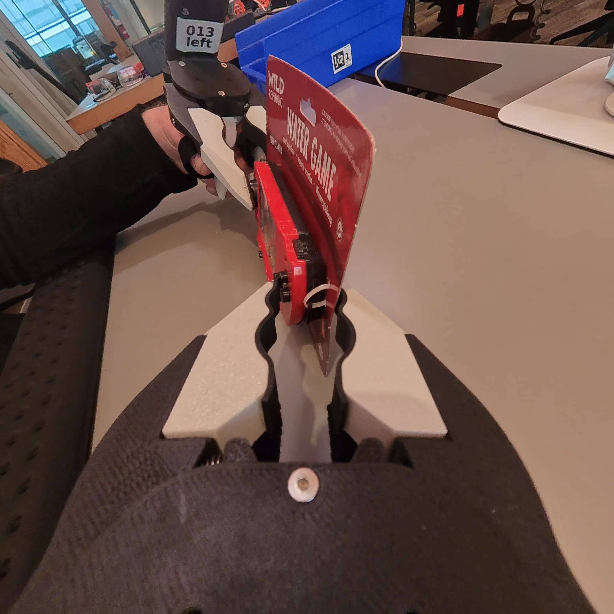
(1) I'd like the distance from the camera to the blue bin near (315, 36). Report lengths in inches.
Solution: Estimated at 17.5 inches.
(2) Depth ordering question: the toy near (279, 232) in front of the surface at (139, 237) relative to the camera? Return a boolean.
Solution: True
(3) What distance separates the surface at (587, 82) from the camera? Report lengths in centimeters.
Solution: Depth: 28.3 centimeters.
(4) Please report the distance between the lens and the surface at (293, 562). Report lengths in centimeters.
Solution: I'd say 4.0 centimeters.
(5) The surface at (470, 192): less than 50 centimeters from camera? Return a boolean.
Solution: True
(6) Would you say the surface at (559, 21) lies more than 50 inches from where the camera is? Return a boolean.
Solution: True
